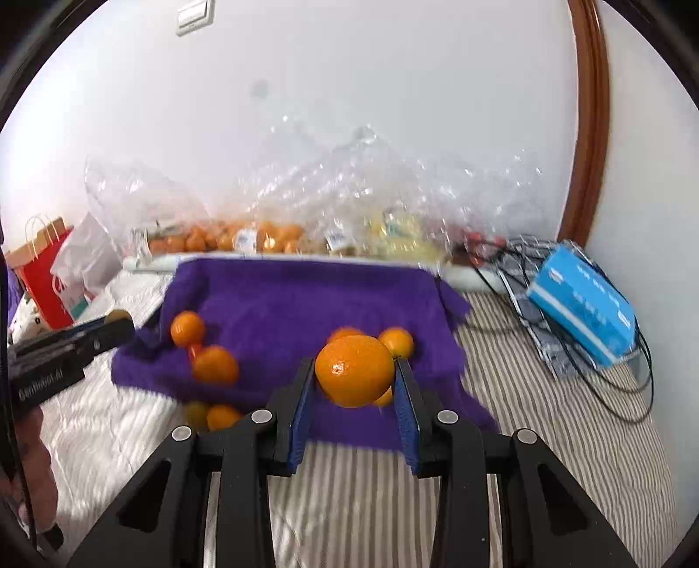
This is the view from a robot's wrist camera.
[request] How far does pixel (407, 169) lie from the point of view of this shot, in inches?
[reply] 13.6 in.
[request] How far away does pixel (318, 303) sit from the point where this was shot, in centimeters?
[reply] Estimated at 32.3 cm.
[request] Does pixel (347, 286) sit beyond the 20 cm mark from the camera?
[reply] yep
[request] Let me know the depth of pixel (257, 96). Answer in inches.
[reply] Somewhere near 13.9 in.
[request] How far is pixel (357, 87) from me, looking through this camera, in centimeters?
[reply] Close to 34.8 cm.
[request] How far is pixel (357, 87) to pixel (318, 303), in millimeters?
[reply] About 361 mm apart.
